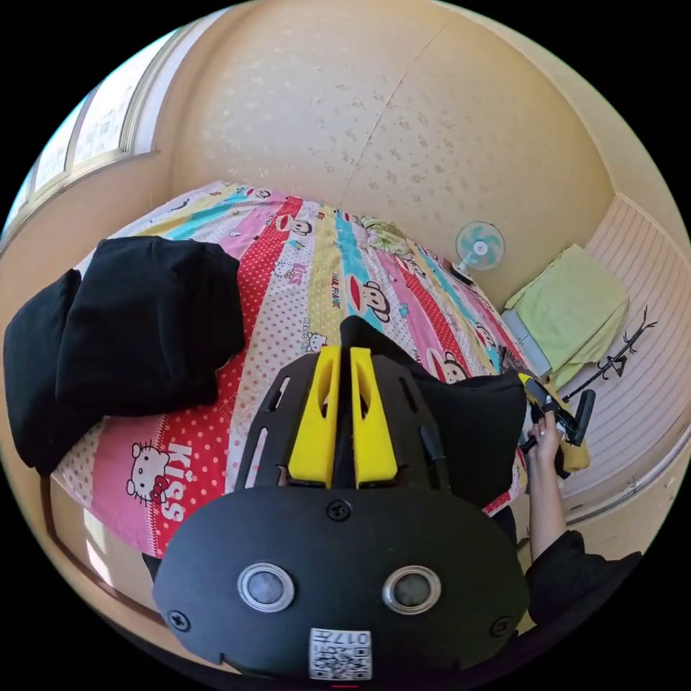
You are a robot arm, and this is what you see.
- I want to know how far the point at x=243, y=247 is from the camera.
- approximately 57.7 cm
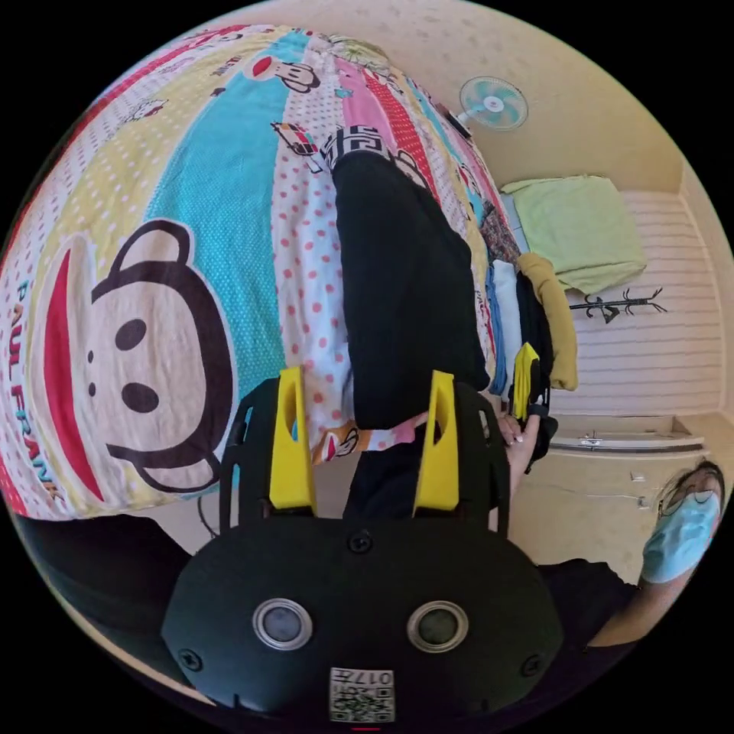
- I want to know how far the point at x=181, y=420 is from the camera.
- approximately 11.3 cm
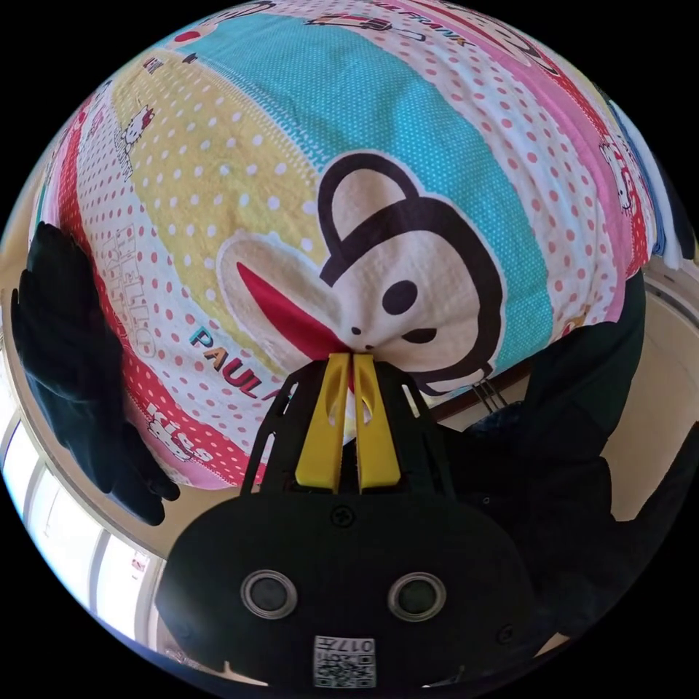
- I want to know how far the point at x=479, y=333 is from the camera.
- approximately 13.3 cm
